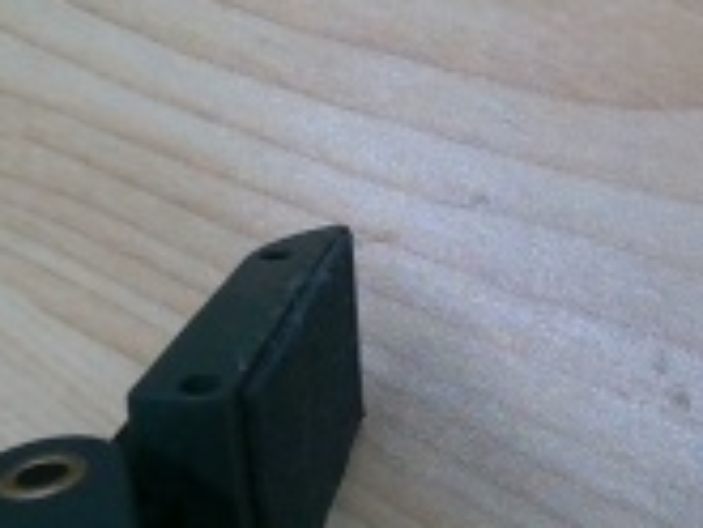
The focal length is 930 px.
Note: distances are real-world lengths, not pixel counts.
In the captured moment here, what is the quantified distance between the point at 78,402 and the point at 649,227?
72 mm

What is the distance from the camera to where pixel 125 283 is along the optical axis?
0.401 ft

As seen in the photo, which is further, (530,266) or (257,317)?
(530,266)

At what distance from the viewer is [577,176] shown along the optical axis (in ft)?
0.390

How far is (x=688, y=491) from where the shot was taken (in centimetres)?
9.7

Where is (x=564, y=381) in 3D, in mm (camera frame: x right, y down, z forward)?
(25, 14, 106)

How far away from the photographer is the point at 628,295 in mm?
109

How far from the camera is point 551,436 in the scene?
10.3 centimetres

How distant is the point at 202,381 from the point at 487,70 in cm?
7.6

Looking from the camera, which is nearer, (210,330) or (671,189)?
(210,330)

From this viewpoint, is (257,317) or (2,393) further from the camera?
(2,393)

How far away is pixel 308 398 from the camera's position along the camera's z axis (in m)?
0.080

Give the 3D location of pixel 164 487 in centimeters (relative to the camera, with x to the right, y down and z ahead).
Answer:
(-1.3, 1.6, 7.0)

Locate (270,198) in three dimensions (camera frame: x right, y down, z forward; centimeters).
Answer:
(-1.0, -0.9, 12.5)

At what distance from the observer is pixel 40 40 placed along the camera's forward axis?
146 millimetres

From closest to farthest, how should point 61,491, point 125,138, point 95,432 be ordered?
point 61,491 → point 95,432 → point 125,138

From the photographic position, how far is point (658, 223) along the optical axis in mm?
113

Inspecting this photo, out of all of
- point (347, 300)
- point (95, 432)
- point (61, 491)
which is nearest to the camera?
point (61, 491)

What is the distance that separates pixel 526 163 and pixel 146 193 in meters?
0.050

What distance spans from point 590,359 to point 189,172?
59 millimetres

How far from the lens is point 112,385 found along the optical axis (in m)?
0.116
